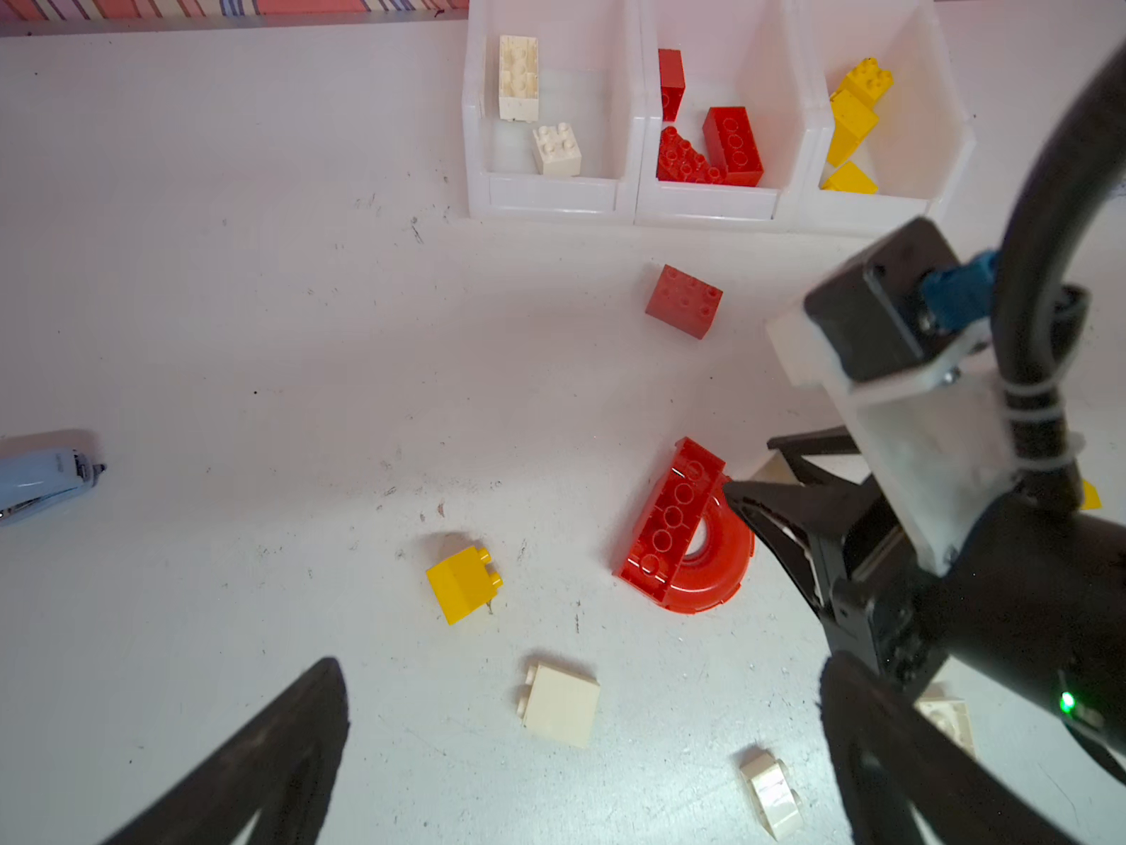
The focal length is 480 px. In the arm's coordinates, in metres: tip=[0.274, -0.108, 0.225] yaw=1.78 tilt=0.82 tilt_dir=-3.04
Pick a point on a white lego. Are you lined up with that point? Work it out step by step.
White lego: at (519, 63)
Where the gripper would land if lowered vertically: (535, 628)
Offset right in the picture ≈ -0.026 m
Offset up in the picture ≈ 0.401 m
Picture right, in the arm's axes = (cos(yaw), sin(yaw)) = (cos(1.78), sin(1.78)) = (-0.208, 0.978)
Picture up, in the arm's axes = (-sin(yaw), cos(yaw)) = (-0.978, -0.208)
Move = offset right × picture right + offset up × picture up = -0.026 × (-0.208, 0.978) + 0.401 × (-0.978, -0.208) = (-0.387, -0.109) m
New position = tip + move = (0.274, -0.108) + (-0.387, -0.109) = (-0.113, -0.217) m
Distance to move = √((-0.387)² + (-0.109)²) = 0.402 m
Lined up (within 0.02 m)? 0.402 ≥ 0.02, so no
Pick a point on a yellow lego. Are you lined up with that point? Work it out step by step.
Yellow lego: at (467, 586)
Where the gripper would land if lowered vertically: (535, 628)
Offset right in the picture ≈ -0.040 m
Offset up in the picture ≈ 0.023 m
Picture right, in the arm's axes = (cos(yaw), sin(yaw)) = (cos(1.78), sin(1.78)) = (-0.208, 0.978)
Picture up, in the arm's axes = (-sin(yaw), cos(yaw)) = (-0.978, -0.208)
Move = offset right × picture right + offset up × picture up = -0.040 × (-0.208, 0.978) + 0.023 × (-0.978, -0.208) = (-0.014, -0.044) m
New position = tip + move = (0.274, -0.108) + (-0.014, -0.044) = (0.260, -0.152) m
Distance to move = √((-0.014)² + (-0.044)²) = 0.046 m
Lined up (within 0.02 m)? 0.046 ≥ 0.02, so no
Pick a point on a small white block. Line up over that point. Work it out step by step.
Small white block: at (556, 710)
Where the gripper would land if lowered vertically: (535, 628)
Offset right in the picture ≈ 0.013 m
Offset up in the picture ≈ -0.040 m
Picture right, in the arm's axes = (cos(yaw), sin(yaw)) = (cos(1.78), sin(1.78)) = (-0.208, 0.978)
Picture up, in the arm's axes = (-sin(yaw), cos(yaw)) = (-0.978, -0.208)
Move = offset right × picture right + offset up × picture up = 0.013 × (-0.208, 0.978) + (-0.040) × (-0.978, -0.208) = (0.036, 0.021) m
New position = tip + move = (0.274, -0.108) + (0.036, 0.021) = (0.310, -0.087) m
Distance to move = √(0.036² + 0.021²) = 0.042 m
Lined up already (within 0.02 m)? 0.042 ≥ 0.02, so no
